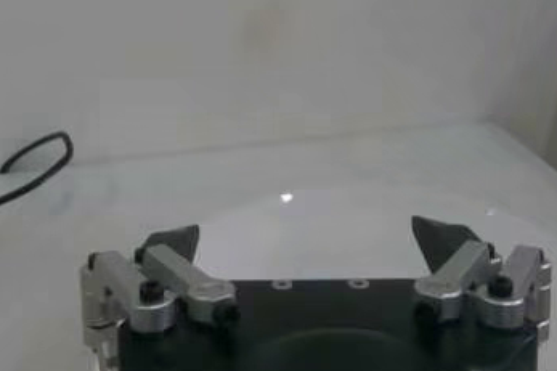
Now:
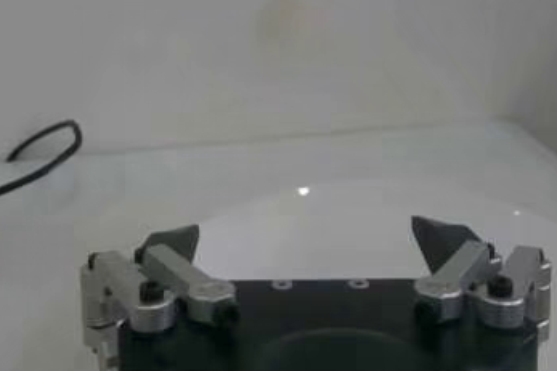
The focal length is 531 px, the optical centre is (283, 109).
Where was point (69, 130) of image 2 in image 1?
[60, 141]
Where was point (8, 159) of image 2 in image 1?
[1, 172]
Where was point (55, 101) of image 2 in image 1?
[45, 113]
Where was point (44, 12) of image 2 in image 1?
[32, 25]
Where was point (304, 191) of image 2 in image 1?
[290, 197]
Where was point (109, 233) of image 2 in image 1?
[104, 238]
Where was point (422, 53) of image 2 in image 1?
[405, 58]
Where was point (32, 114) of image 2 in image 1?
[23, 126]
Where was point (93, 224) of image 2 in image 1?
[86, 233]
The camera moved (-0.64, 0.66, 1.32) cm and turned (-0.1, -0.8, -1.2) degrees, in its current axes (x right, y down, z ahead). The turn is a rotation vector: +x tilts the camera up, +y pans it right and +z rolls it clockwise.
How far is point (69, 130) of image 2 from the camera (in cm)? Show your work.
In image 1: (60, 141)
Lens distortion: small
With the camera's turn undone = (60, 141) rotated by (0.1, 0.8, 1.2) degrees = (68, 135)
Disparity in y = 135 − 130 = 5 px, too small to triangulate
Depth by eye ≈ 60.5 cm
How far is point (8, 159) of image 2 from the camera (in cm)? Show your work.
In image 1: (1, 172)
Lens distortion: small
With the camera's turn undone = (1, 172) rotated by (0.1, 0.8, 1.2) degrees = (9, 165)
Disparity in y = 165 − 159 = 6 px, too small to triangulate
Depth by eye ≈ 60.8 cm
